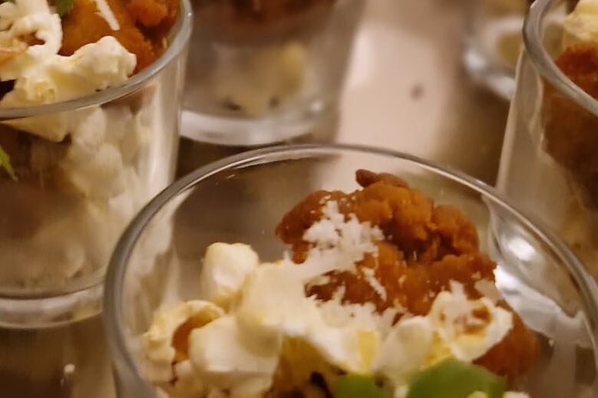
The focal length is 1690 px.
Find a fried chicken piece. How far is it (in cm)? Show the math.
Location: (411, 258)
Edge pixels: (312, 194), (538, 347)
Span in the image = sqrt((538 - 312)^2 + (347 - 194)^2) = 273 px
True span ≈ 4.4 cm
Depth = focal length * true span / span in the image = 1690 * 4.4 / 273 = 27.2 cm
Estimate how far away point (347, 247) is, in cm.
27.0
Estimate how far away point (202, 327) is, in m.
0.259
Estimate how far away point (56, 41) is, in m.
0.283
